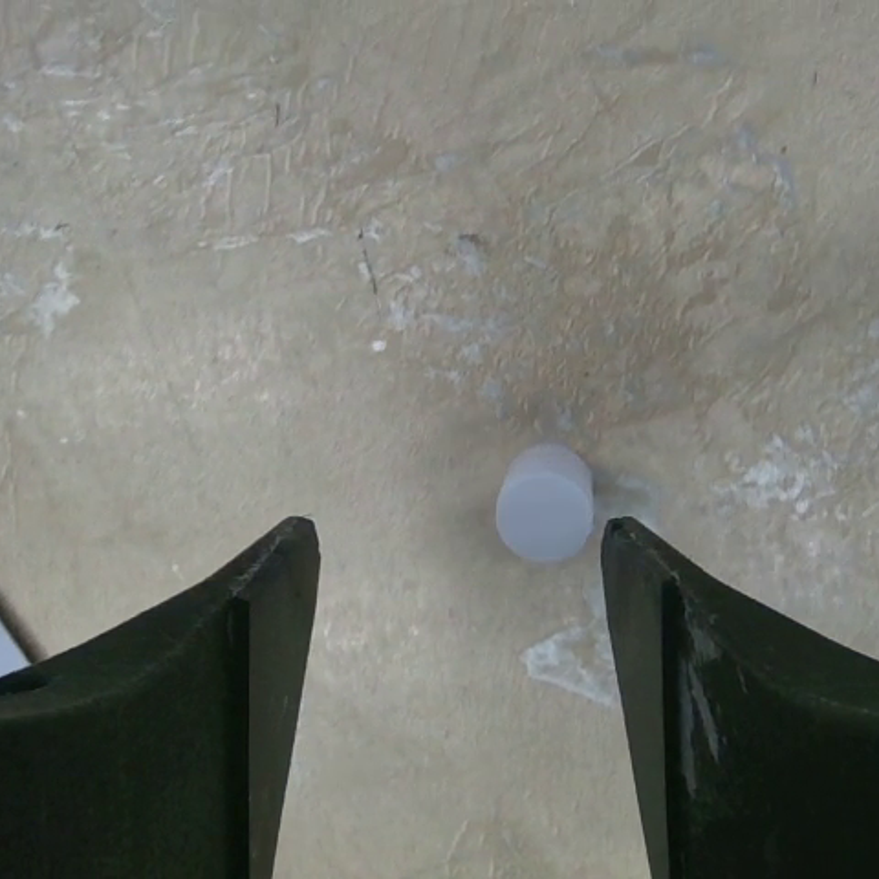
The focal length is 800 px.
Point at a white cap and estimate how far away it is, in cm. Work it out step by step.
Position in the image: (548, 486)
Edges: (497, 502), (592, 502)
Size in pixels = 592 - 497 = 95 px
Physical size ≈ 1.9 cm
Distance = focal length · physical size / size in pixels = 800 · 1.9 / 95 = 16.0 cm
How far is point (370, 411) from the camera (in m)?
0.181
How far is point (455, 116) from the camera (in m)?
0.162
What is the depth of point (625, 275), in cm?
16.6
